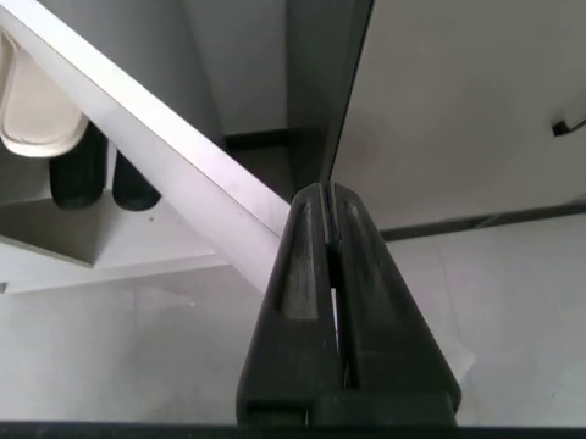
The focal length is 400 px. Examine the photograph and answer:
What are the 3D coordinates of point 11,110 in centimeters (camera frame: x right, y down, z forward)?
(-26.2, -10.2, 36.8)

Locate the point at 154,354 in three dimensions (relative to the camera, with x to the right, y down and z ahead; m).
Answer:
(-0.332, 0.322, 0.948)

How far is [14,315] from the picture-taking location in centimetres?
94.8

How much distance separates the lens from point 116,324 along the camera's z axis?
3.142 feet

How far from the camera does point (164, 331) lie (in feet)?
3.153

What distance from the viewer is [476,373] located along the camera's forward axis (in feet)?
3.126

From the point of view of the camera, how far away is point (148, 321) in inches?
37.96

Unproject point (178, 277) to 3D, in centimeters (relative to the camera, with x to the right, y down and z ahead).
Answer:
(-28.6, 14.4, 98.9)

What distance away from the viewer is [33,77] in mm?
376

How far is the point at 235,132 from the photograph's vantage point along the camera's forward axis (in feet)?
3.217

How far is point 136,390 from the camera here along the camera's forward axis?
3.055 ft

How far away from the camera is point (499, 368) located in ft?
3.143
